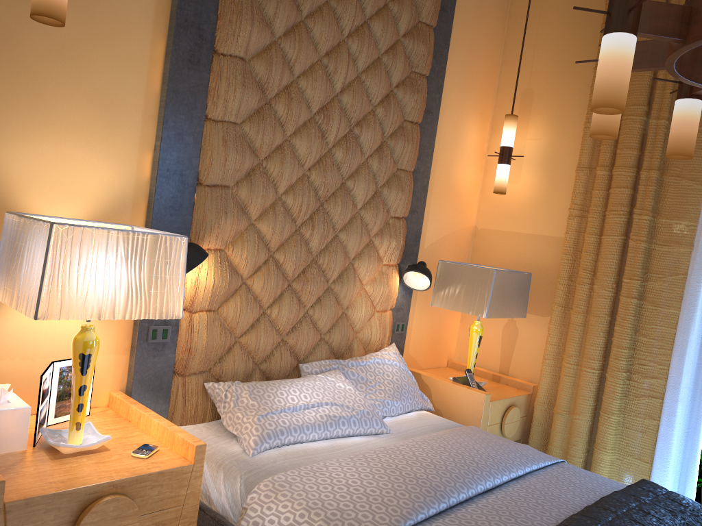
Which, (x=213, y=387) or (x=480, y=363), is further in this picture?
(x=480, y=363)

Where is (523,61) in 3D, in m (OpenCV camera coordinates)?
(1.22, -1.51, 4.30)

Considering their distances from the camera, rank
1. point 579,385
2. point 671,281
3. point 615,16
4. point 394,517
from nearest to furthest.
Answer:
point 615,16 → point 394,517 → point 671,281 → point 579,385

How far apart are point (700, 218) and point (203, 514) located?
2974 millimetres

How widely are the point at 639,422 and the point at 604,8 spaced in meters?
2.61

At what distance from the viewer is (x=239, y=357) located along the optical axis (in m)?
3.00

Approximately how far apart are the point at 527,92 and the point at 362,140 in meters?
1.55

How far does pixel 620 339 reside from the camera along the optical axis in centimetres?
355

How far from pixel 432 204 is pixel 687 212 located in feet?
4.96

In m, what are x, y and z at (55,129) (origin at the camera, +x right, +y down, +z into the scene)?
(-1.13, -0.56, 2.32)

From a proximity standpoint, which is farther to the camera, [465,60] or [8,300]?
[465,60]

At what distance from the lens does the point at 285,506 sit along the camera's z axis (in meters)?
2.18

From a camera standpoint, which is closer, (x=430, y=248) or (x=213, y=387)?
(x=213, y=387)

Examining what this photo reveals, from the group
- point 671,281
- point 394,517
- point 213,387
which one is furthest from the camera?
point 671,281

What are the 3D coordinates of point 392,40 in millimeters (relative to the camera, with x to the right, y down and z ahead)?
(235, -1335, 3448)

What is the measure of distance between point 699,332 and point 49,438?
10.7 feet

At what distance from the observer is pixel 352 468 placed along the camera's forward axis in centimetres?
243

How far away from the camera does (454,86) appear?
4.07m

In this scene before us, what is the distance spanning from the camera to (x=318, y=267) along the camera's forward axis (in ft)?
10.9

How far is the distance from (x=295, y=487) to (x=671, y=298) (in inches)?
95.2

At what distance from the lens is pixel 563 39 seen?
4101 millimetres

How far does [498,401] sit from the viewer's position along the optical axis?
3.72 m

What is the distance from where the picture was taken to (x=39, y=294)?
1814mm
